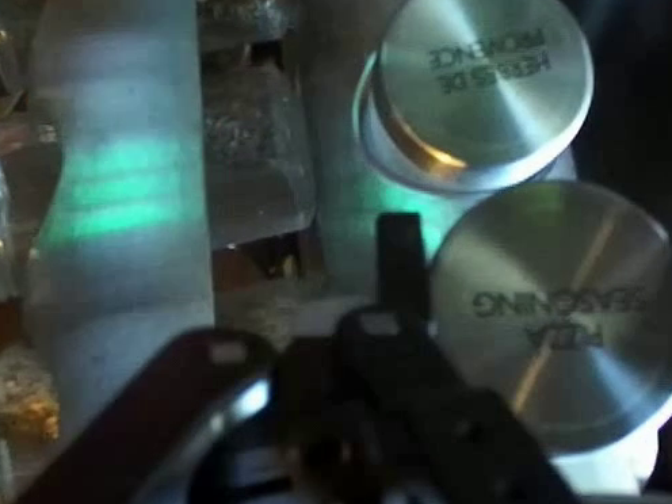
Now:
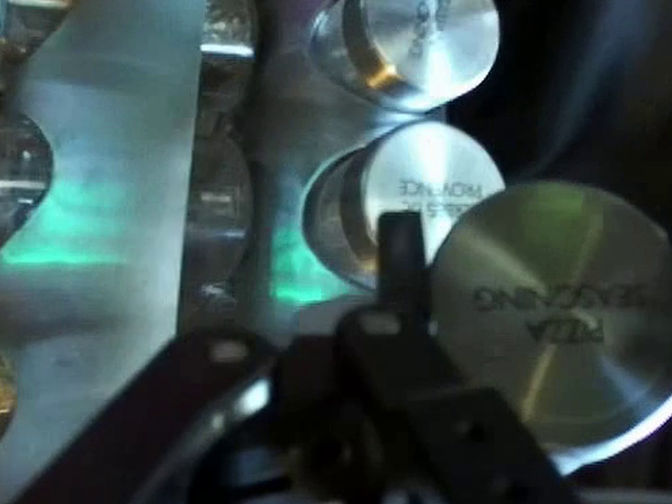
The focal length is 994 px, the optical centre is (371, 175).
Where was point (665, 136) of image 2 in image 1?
out of view
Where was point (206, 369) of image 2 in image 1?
on the gripper
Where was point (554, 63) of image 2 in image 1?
out of view
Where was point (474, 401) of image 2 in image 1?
on the gripper
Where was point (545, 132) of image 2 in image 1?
hidden
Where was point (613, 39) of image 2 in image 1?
out of view
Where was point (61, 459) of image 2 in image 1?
on the gripper
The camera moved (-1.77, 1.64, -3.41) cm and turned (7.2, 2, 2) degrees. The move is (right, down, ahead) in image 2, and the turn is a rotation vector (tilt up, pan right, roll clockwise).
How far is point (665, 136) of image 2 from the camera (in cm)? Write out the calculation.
Match in image 1: out of view, so can't triangulate
Depth by eye: about 49.2 cm
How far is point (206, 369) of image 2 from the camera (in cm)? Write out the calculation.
Match in image 1: it moves with the camera, so can't triangulate
Depth by eye: about 11.4 cm
